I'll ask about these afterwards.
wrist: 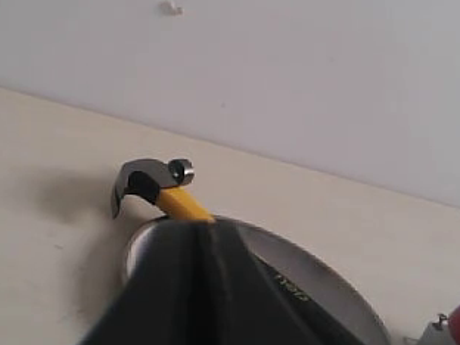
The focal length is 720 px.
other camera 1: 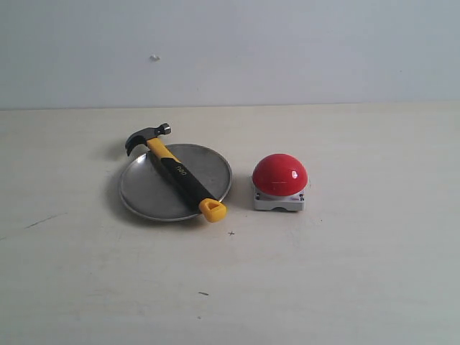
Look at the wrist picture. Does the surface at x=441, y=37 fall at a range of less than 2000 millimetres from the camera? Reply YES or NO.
YES
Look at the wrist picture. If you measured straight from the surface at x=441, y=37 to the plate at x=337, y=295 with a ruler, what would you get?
311 millimetres
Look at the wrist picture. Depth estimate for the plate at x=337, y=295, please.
576 millimetres
